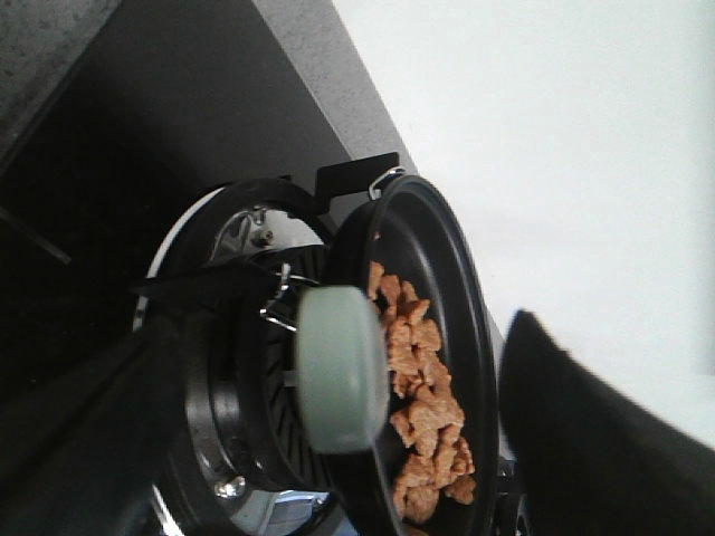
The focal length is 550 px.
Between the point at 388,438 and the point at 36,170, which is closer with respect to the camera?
the point at 36,170

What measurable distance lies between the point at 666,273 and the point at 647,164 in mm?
175

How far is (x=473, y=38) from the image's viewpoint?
408 millimetres

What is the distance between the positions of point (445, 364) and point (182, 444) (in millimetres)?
152

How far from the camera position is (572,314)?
694mm

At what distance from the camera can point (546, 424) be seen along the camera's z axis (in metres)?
0.09

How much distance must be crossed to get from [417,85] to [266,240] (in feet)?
0.82

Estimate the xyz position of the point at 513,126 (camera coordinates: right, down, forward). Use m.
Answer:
(0.132, -0.099, 0.468)

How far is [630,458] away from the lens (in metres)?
0.07

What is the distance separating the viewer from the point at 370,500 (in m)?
0.17

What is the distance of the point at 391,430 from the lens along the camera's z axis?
23.5cm

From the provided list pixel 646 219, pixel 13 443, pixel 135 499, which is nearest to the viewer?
pixel 13 443

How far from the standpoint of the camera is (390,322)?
23.5 centimetres

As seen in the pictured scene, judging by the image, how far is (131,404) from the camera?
0.292ft

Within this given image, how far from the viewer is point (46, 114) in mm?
182

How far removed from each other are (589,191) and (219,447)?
0.42 m

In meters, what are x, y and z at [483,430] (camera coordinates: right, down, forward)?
(0.065, 0.097, 0.285)

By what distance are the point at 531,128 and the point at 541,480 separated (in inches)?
16.31

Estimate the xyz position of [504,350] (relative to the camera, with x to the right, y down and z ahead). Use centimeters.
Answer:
(3.0, 2.2, 11.1)

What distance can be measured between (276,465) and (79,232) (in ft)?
0.38

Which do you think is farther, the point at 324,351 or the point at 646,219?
the point at 646,219

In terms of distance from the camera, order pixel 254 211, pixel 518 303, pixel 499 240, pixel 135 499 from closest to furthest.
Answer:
pixel 135 499, pixel 254 211, pixel 499 240, pixel 518 303
